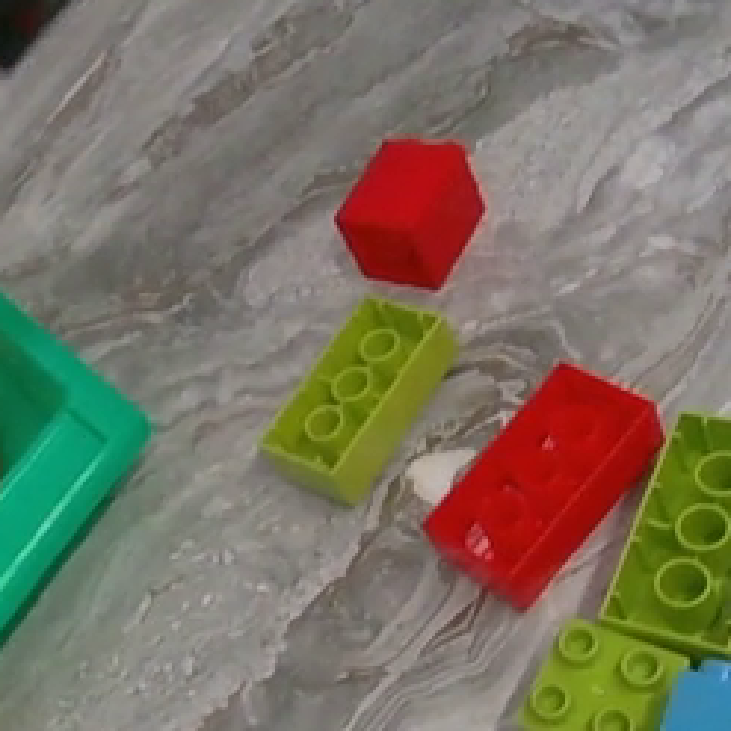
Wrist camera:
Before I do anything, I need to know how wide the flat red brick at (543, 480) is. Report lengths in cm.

3.7 cm

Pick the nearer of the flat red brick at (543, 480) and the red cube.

the flat red brick

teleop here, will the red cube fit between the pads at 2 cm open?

no

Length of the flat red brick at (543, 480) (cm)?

6.7 cm

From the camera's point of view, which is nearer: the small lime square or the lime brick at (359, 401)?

the small lime square

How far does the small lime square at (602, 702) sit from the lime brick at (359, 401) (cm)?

12.1 cm

